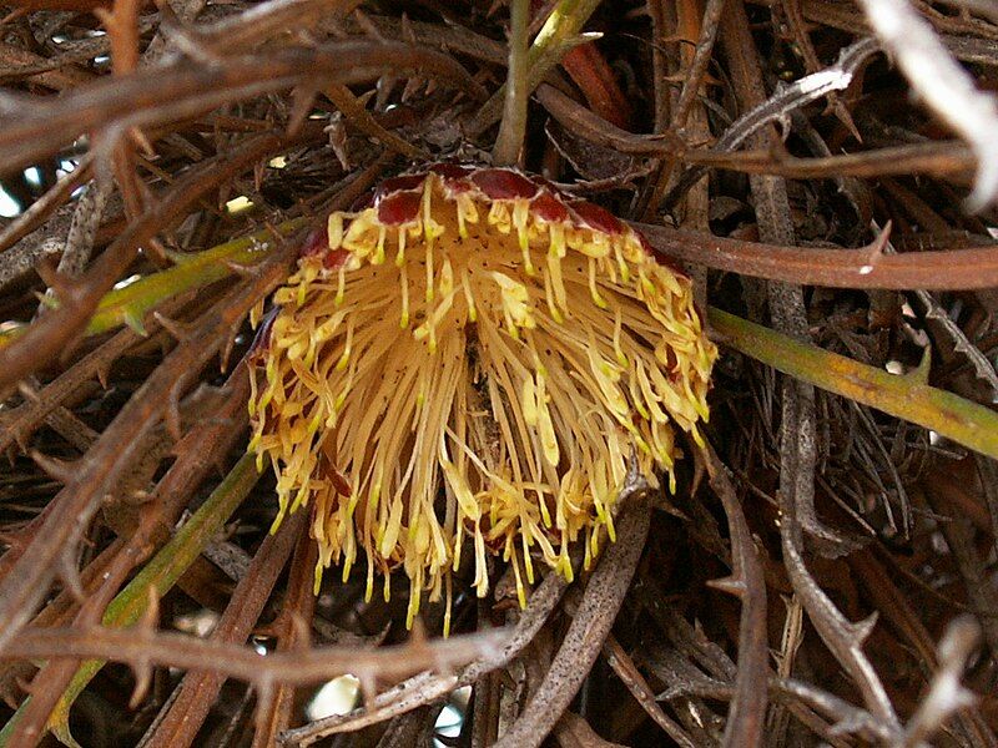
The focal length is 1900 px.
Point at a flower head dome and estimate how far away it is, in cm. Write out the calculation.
Position in the image: (474, 378)
Endpoints: (261, 460), (687, 288)
Size in the image = √((687 - 261)² + (460 - 288)²) = 459 px
Physical size ≈ 4.5 cm
Depth = focal length × physical size / size in the image = 1900 × 4.5 / 459 = 18.6 cm
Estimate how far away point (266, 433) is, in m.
0.177
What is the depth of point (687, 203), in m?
0.188
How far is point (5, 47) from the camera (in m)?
0.183
